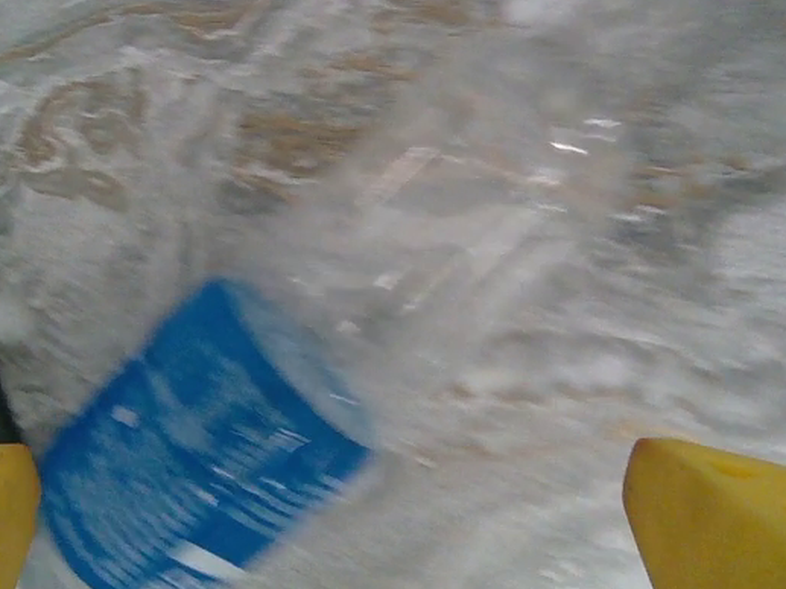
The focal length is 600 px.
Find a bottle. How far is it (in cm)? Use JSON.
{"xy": [228, 429], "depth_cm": 13.3}
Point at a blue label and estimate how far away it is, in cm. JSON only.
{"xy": [198, 455], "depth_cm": 13.4}
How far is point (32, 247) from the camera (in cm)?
20.7
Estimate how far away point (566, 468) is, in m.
0.187
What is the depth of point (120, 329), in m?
0.202
